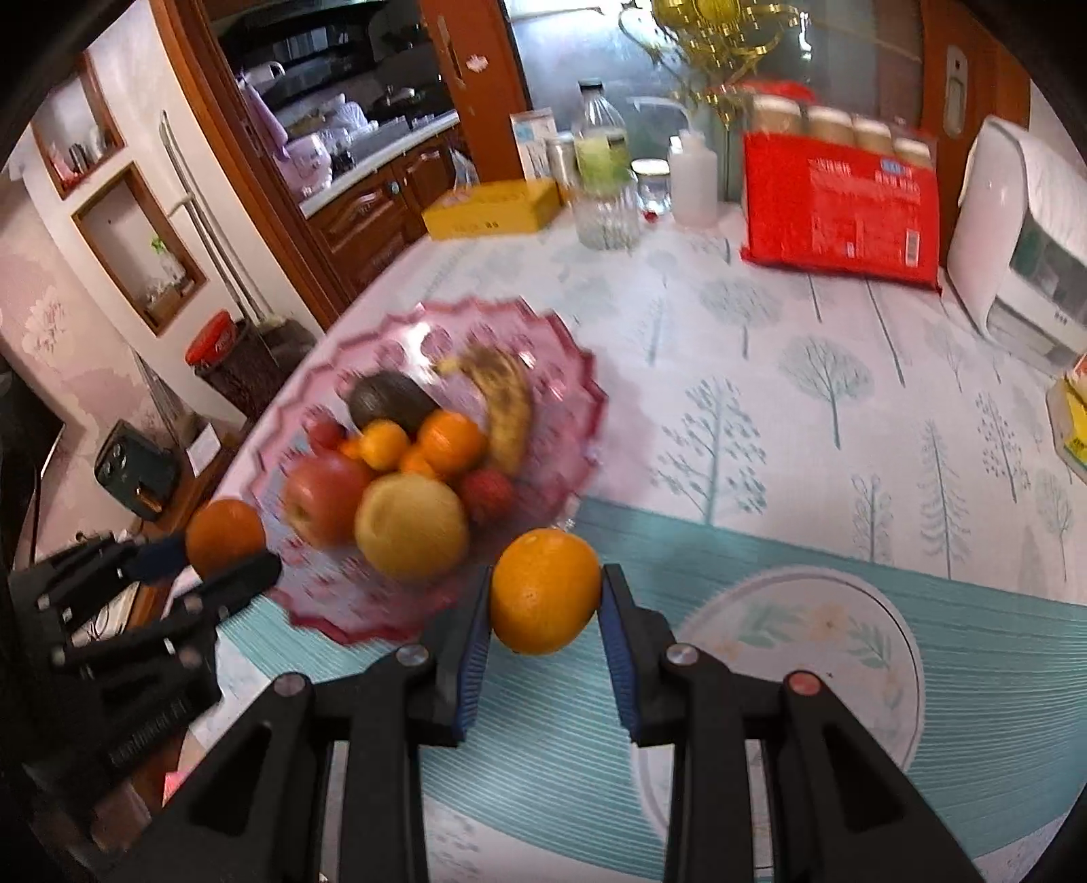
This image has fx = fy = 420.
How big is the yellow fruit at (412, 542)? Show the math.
Physical size ≈ 6.4 cm
Endpoints: (409, 472), (414, 582)
Size in pixels = √((414 − 409)² + (582 − 472)²) = 110 px
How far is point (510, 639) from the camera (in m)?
0.11
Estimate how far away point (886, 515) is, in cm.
22.5
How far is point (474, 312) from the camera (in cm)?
32.0
